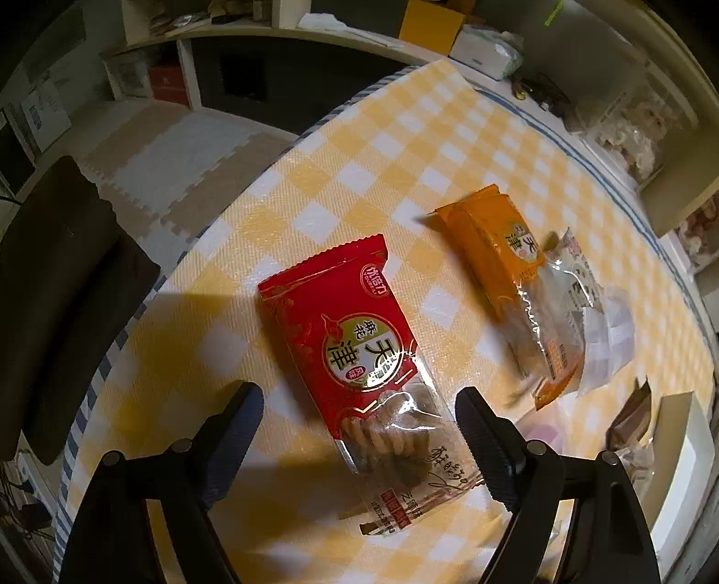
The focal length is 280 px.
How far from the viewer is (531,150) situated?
0.717 ft

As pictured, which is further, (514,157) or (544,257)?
(514,157)

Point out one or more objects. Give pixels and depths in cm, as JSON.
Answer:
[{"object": "yellow-and-white checked table", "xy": [405, 144], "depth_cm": 17.7}, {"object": "red crinkle-edged snack packet", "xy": [354, 341], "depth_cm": 10.4}]

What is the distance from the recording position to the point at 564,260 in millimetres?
151

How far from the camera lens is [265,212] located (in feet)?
0.45

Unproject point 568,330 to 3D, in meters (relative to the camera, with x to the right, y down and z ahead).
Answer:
(0.121, 0.020, 0.132)

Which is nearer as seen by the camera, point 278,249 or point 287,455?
point 287,455

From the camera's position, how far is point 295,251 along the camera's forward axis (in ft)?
0.45

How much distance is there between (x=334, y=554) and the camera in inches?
3.69

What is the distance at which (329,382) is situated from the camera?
3.91 inches

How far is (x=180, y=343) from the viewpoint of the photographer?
11.3 cm

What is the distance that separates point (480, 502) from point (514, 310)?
10.8 cm

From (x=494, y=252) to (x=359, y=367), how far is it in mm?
90

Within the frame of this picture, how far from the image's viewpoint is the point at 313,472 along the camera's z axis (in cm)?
10.8

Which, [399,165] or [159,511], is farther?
[399,165]

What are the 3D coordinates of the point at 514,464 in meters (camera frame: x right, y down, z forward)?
(0.043, 0.047, 0.060)

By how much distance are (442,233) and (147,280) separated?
41.1 centimetres

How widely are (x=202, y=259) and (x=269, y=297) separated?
4.3 centimetres
